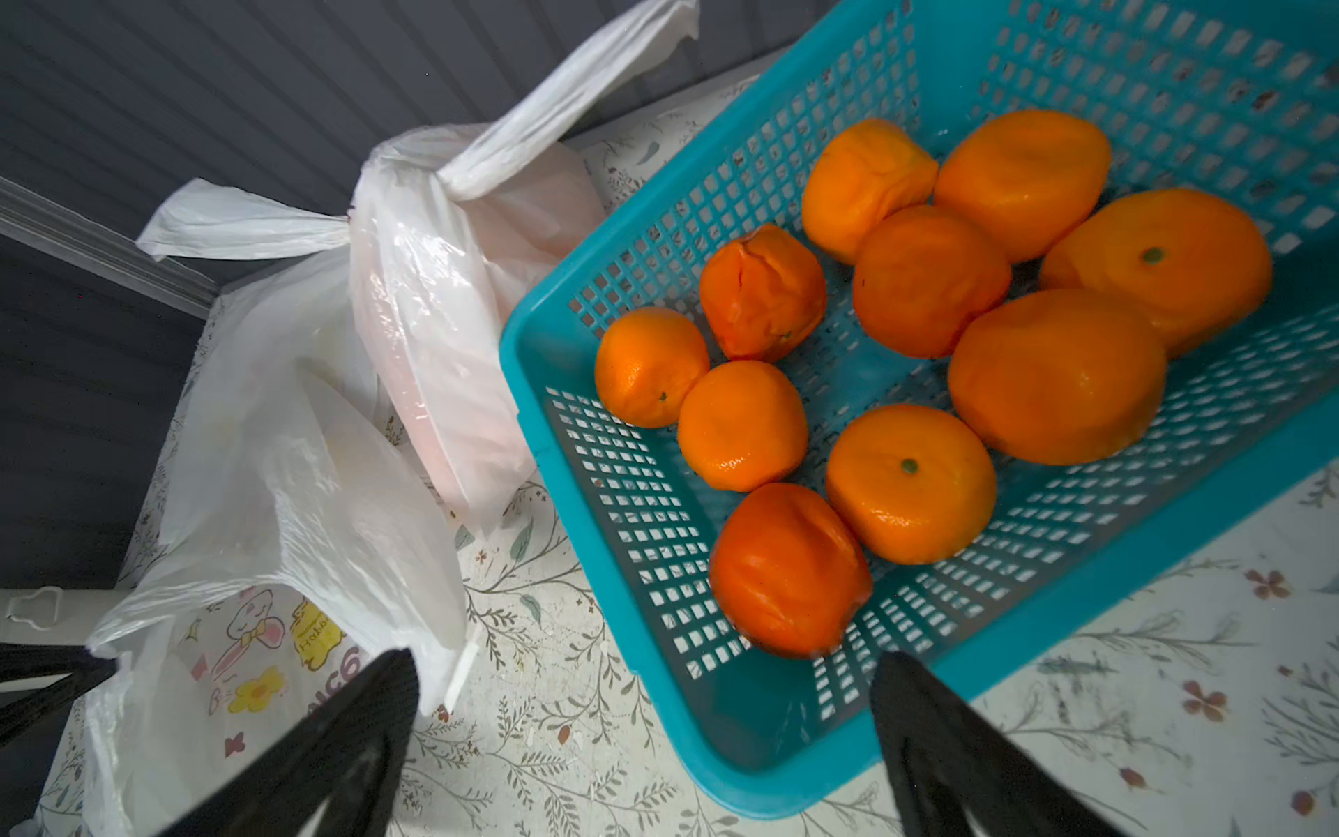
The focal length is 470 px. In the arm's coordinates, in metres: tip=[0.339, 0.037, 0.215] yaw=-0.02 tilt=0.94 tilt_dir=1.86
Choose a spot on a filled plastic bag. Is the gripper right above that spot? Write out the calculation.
Filled plastic bag: pixel (436, 310)
Where the gripper would land: (771, 655)
Gap right in the image ~ -0.157 m
Gap up in the image ~ 0.162 m
Image right, in the arm's axes = (cos(yaw), sin(yaw)) = (cos(-0.02), sin(-0.02)) = (1.000, -0.020)
Image up, in the arm's axes = (-sin(yaw), cos(yaw)) = (0.020, 1.000)
Move = gap right * image right + gap up * image up = -0.157 * (1.000, -0.020) + 0.162 * (0.020, 1.000) = (-0.154, 0.165) m
New position = tip + move = (0.339, 0.037) + (-0.154, 0.165) = (0.185, 0.202) m
Length of the move = sqrt((-0.154)**2 + 0.165**2) = 0.226 m
Lined up (within 0.02 m)? 0.226 >= 0.02, so no
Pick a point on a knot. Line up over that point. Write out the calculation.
Knot: pixel (436, 182)
Where the gripper would land: (771, 655)
Gap right in the image ~ -0.142 m
Gap up in the image ~ 0.218 m
Image right, in the arm's axes = (cos(yaw), sin(yaw)) = (cos(-0.02), sin(-0.02)) = (1.000, -0.020)
Image up, in the arm's axes = (-sin(yaw), cos(yaw)) = (0.020, 1.000)
Move = gap right * image right + gap up * image up = -0.142 * (1.000, -0.020) + 0.218 * (0.020, 1.000) = (-0.138, 0.221) m
New position = tip + move = (0.339, 0.037) + (-0.138, 0.221) = (0.201, 0.258) m
Length of the move = sqrt((-0.138)**2 + 0.221**2) = 0.261 m
Lined up to begin with (within 0.02 m)? 0.261 >= 0.02, so no
